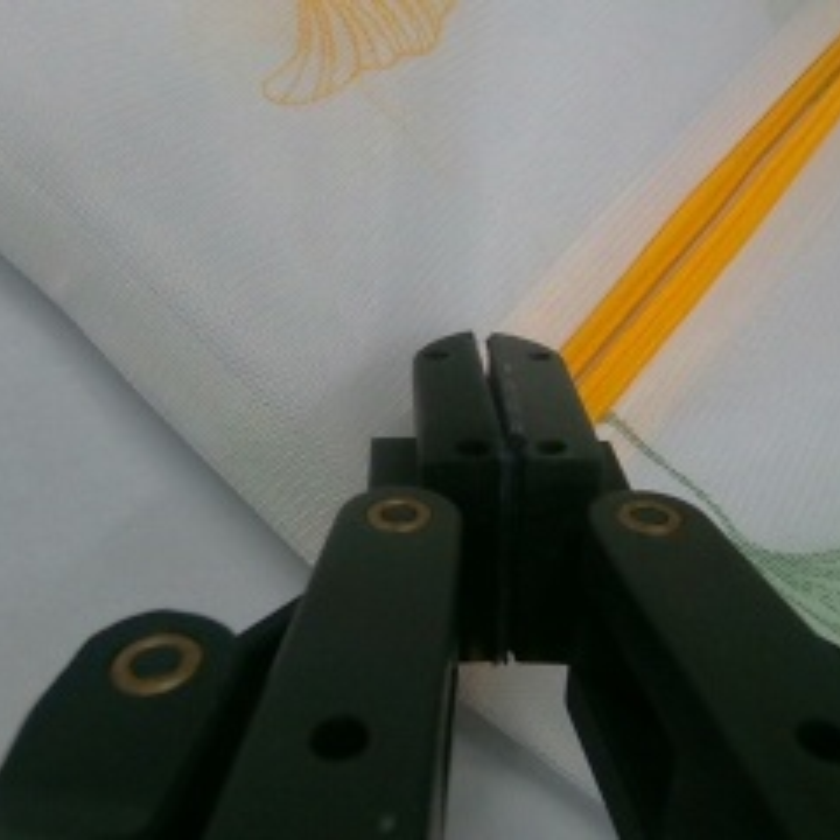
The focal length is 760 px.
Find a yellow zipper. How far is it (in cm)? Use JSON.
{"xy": [656, 295], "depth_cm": 12.9}
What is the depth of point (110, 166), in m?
0.119
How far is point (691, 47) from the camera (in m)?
0.151
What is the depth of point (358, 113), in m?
0.130
